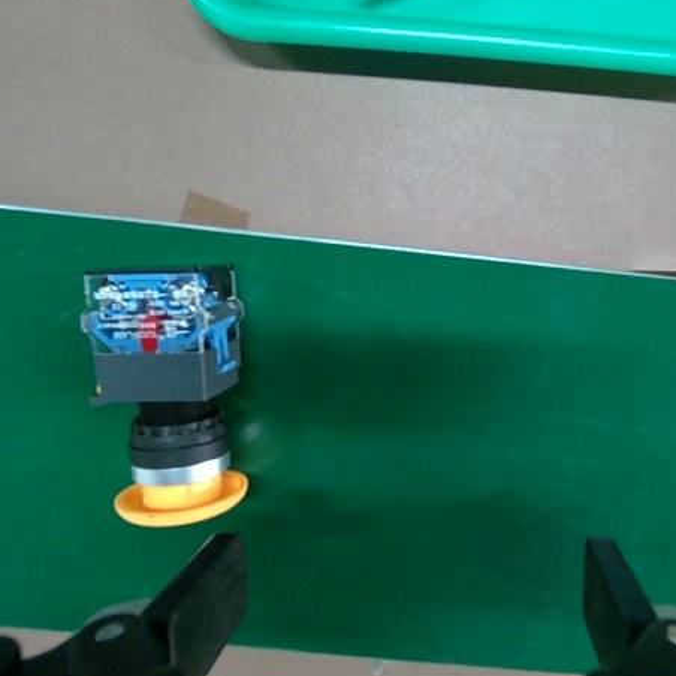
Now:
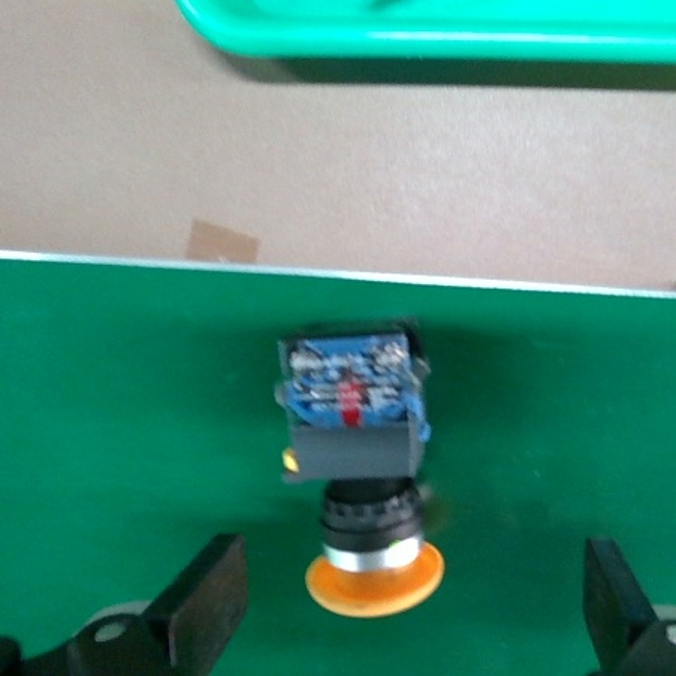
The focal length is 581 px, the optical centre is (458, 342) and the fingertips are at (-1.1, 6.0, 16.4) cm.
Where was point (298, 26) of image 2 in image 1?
[295, 15]
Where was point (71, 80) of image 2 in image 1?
[75, 52]
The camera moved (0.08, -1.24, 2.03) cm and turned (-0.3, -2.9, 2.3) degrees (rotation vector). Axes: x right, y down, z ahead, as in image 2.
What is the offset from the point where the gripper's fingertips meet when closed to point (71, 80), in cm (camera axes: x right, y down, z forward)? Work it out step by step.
Same point in image 1: (75, 52)
Lens distortion: small
With the camera's turn undone = (75, 52) rotated by (0.3, 2.9, -2.3) degrees = (104, 72)
Disparity in x = 104 - 71 = 33 px
Pixels from centre = 104 - 458 = -354 px
Depth = (focal length × move right - pixels from centre × move ahead) / disparity = (581 × 0.08 - (-354) × 2.03) / 33 = (46.48 - (-718.62)) / 33 = 765.1 / 33 = 23.2 cm
Right of the camera ≈ -15.7 cm
Down from the camera ≈ -10.6 cm
From the fingertips = (right, down, depth) - fingertips = (-15.7, -10.6, 23.2) - (-1.1, 6.0, 16.4) = (-14.6, -16.6, 6.8) cm
Would closing now pinch that exact spot? no
